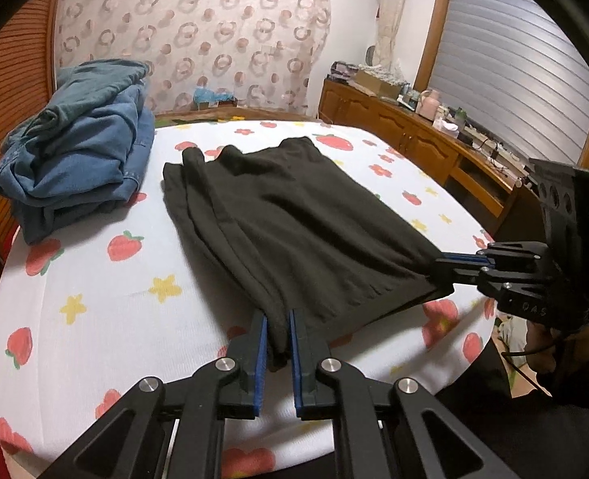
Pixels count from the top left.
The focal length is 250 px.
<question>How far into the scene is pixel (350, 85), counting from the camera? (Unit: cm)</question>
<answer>Roughly 171 cm.</answer>
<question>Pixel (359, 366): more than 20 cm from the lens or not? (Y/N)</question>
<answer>N.</answer>
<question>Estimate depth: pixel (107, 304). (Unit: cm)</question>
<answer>Roughly 13 cm.</answer>
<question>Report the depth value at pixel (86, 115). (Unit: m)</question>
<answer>Roughly 0.15 m.</answer>
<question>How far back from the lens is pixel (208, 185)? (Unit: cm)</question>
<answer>Roughly 22 cm.</answer>
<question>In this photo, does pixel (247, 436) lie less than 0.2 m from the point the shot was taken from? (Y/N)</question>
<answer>Y.</answer>
